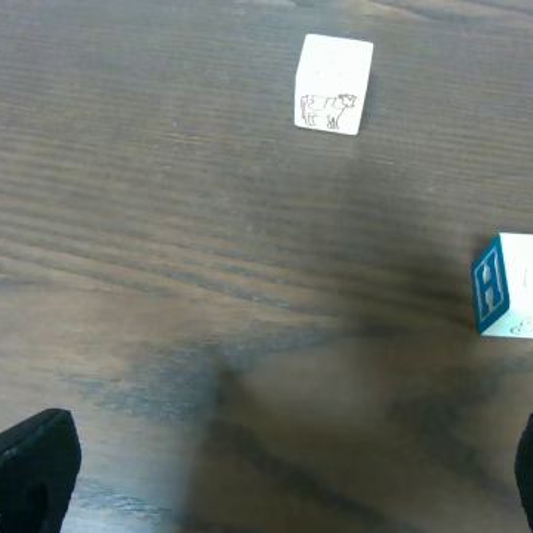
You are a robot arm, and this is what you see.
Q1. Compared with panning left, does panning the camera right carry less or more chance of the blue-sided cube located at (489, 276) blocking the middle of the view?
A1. More.

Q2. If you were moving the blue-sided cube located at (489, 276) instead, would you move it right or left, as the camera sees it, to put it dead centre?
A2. Left.

